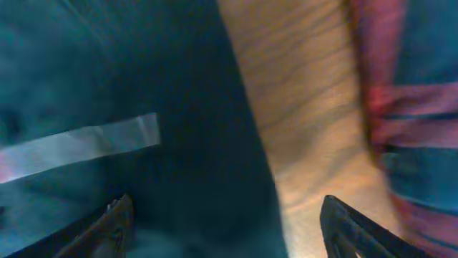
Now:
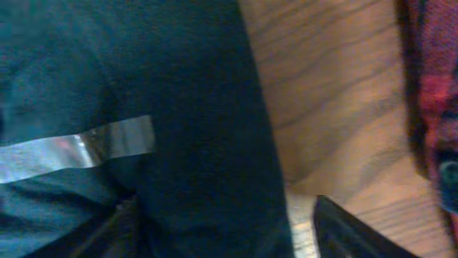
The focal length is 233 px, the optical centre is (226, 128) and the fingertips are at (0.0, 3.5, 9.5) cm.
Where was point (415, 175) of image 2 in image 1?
[369, 167]
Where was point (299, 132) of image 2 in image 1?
[277, 132]
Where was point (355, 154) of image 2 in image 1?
[322, 150]
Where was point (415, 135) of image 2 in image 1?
[367, 134]
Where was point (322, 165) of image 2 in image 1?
[297, 160]
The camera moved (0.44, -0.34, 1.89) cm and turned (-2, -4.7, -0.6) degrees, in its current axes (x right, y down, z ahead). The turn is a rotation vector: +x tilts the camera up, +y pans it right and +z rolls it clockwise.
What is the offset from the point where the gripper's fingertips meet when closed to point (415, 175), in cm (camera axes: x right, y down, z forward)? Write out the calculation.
Same point in image 1: (369, 167)
Lens distortion: small
Without the rotation = (369, 167) rotated by (2, 4.7, 0.6) degrees = (395, 162)
Shift in x = 395 - 415 = -20 px
Pixels from centre = 395 - 226 = 169 px
Depth = (focal length * move right - pixels from centre * move ahead) / shift = (233 * 0.44 - 169 * 1.89) / (-20) = (102.52 - 319.41) / (-20) = -216.89 / (-20) = 10.8 cm
Right of the camera = (x - centre x) * depth / focal length = (415 - 226) * 10.8 / 233 = 8.8 cm
Down from the camera = (y - centre y) * depth / focal length = (175 - 128) * 10.8 / 233 = 2.2 cm
From the fingertips = (right, down, depth) - fingertips = (8.8, 2.2, 10.8) - (0.0, 3.5, 9.5) = (8.8, -1.3, 1.3) cm
If I closed now, would that point be between the fingertips? no
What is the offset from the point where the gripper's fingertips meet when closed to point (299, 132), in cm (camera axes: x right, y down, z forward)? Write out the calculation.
Same point in image 1: (277, 132)
Lens distortion: small
Without the rotation = (277, 132) rotated by (2, 4.7, 0.6) degrees = (297, 125)
Shift in y = 125 - 132 = -7 px, too small to triangulate
Estimated depth ~ 10.7 cm
Right of the camera = (x - centre x) * depth / focal length = (299 - 226) * 10.7 / 233 = 3.4 cm
Down from the camera = (y - centre y) * depth / focal length = (132 - 128) * 10.7 / 233 = 0.2 cm
From the fingertips = (right, down, depth) - fingertips = (3.4, 0.2, 10.7) - (0.0, 3.5, 9.5) = (3.4, -3.3, 1.2) cm
If I closed now, would that point be between the fingertips? no
